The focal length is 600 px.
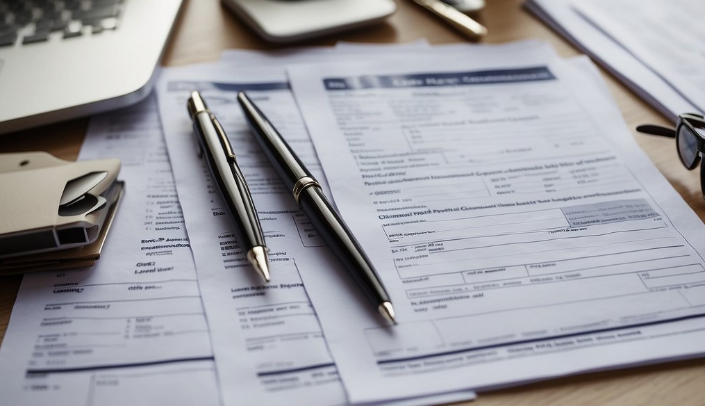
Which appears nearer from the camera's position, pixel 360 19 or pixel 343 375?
pixel 343 375

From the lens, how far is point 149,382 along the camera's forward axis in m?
0.34

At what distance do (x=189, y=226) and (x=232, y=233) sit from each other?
3 cm

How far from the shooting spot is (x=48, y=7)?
25.3 inches

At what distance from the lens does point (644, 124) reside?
540 mm

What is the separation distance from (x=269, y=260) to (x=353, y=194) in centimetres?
9

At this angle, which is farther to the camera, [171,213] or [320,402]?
[171,213]

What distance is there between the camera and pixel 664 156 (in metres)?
0.52

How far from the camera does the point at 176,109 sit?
0.56m

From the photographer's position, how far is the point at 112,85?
0.54m

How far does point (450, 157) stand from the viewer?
51 cm

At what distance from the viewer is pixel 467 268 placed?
16.1 inches

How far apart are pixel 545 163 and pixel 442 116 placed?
11 centimetres

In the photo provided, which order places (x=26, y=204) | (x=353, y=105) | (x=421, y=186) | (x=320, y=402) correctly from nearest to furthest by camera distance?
(x=320, y=402)
(x=26, y=204)
(x=421, y=186)
(x=353, y=105)

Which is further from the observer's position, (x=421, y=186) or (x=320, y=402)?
(x=421, y=186)

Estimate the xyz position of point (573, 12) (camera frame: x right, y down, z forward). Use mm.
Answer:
(274, -237, 722)

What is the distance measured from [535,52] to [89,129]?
0.46 metres

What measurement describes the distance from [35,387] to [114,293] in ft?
0.24

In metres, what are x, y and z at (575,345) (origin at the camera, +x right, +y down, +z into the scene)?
(0.14, 0.09, 0.36)

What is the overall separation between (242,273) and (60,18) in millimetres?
390

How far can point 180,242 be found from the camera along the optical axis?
43cm

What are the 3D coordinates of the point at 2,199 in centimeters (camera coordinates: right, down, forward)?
(-23, 0, 41)

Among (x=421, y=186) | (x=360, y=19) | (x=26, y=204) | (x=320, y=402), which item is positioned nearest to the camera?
(x=320, y=402)
